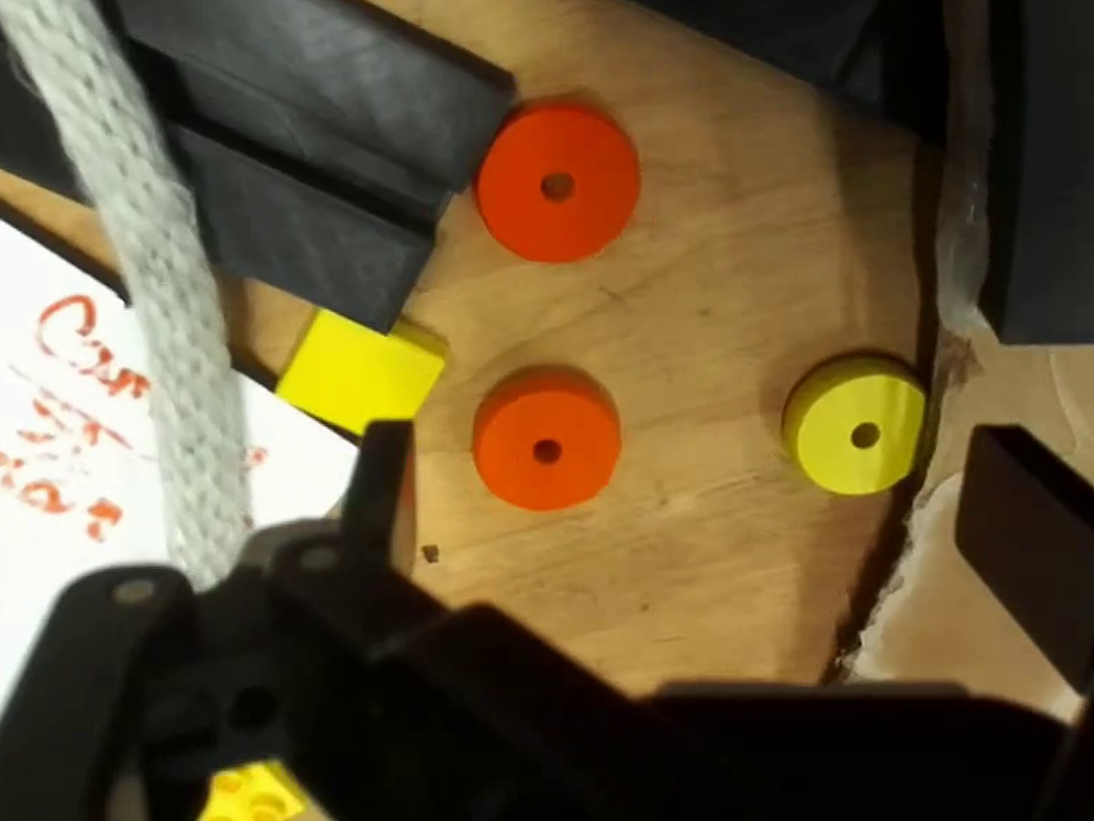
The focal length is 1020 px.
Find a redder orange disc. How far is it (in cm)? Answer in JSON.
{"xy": [556, 141], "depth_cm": 22.0}
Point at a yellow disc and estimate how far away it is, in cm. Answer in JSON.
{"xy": [837, 416], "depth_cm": 25.3}
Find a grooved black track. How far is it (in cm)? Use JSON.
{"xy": [302, 38], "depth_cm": 20.5}
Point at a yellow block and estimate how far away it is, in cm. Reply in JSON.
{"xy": [365, 371], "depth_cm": 23.8}
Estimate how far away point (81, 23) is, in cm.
18.9
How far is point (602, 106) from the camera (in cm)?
22.7
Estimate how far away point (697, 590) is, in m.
0.287
